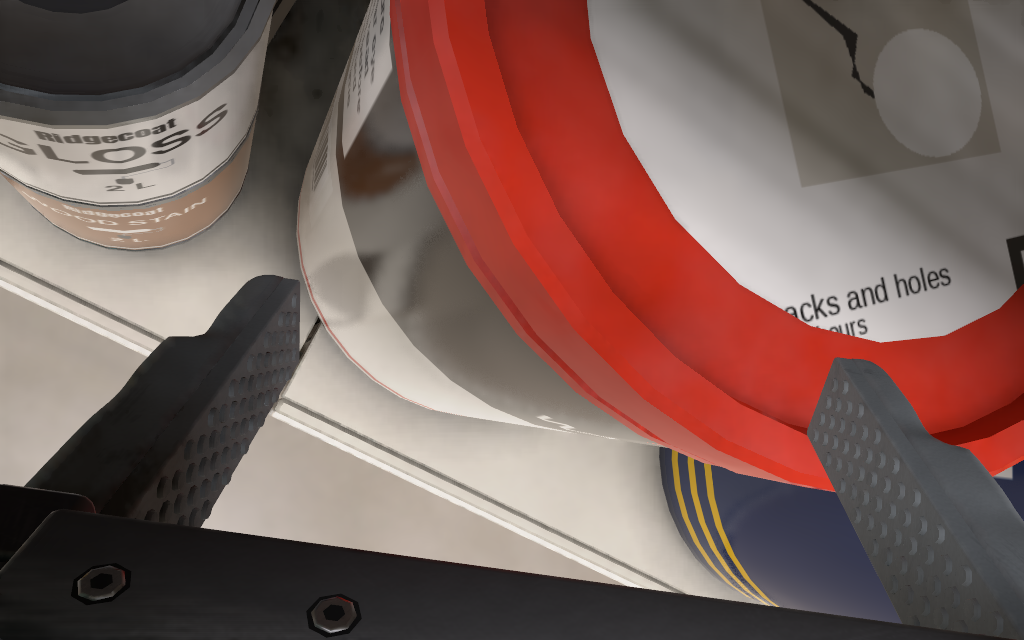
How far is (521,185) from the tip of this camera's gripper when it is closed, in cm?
4.6

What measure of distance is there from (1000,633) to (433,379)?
31.3 centimetres

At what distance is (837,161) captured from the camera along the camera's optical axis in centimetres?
23.1

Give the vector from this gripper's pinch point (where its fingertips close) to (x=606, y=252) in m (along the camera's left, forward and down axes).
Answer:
(-0.014, 0.036, -0.026)

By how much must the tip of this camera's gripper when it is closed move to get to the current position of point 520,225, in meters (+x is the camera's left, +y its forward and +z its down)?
(0.008, 0.020, -0.031)

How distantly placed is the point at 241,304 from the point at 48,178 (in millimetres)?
257

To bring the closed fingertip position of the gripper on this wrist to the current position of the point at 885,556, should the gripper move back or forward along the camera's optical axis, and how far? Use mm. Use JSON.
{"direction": "back", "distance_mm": 35}

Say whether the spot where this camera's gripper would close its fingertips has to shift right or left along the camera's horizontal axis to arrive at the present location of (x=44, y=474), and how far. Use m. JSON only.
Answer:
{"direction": "left", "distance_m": 0.070}

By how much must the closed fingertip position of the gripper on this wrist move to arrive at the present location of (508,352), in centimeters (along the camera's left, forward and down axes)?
(1.2, 10.0, 0.3)

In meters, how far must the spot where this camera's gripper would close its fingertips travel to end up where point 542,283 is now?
0.029

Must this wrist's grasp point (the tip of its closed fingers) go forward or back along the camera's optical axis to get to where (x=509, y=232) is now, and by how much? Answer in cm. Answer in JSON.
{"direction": "forward", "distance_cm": 2.1}

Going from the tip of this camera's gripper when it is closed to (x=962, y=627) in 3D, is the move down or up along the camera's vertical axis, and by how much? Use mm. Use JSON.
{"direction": "down", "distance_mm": 34}

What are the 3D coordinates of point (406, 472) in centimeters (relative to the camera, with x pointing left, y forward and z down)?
(7.8, 57.2, 11.3)

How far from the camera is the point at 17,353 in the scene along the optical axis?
635 mm

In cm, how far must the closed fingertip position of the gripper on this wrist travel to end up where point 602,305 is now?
3.0

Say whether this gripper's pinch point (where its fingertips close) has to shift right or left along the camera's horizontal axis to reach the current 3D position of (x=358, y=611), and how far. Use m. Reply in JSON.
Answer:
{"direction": "left", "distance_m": 0.024}

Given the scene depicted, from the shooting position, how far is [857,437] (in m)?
0.146

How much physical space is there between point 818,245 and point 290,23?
0.467 metres

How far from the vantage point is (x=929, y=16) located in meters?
0.250

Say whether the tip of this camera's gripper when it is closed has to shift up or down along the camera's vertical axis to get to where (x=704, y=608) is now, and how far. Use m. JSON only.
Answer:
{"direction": "down", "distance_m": 0.020}
